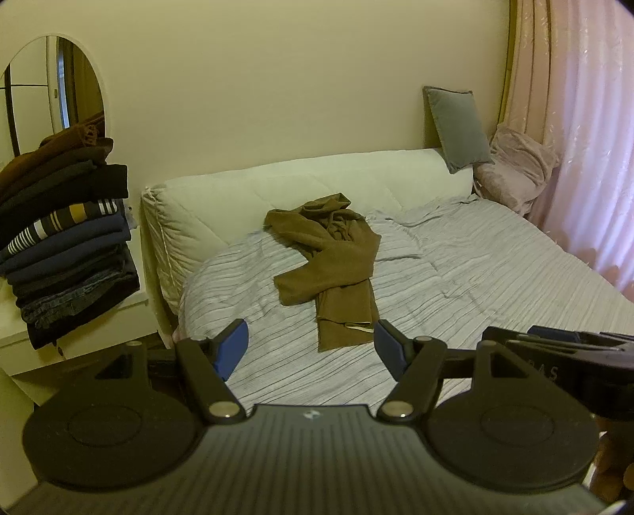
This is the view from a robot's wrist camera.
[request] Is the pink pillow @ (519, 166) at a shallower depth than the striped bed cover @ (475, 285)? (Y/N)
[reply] N
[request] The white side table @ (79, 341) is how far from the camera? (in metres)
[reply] About 0.583 metres from the camera.
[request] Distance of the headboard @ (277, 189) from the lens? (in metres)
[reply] It's 0.871 metres away.
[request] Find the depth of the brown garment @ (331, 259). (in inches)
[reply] Roughly 26.8 inches from the viewpoint.
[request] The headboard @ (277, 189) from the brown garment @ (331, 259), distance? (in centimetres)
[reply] Best guess: 31.9 centimetres.
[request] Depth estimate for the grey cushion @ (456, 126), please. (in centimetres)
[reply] The camera is 113.1 centimetres from the grey cushion @ (456, 126).
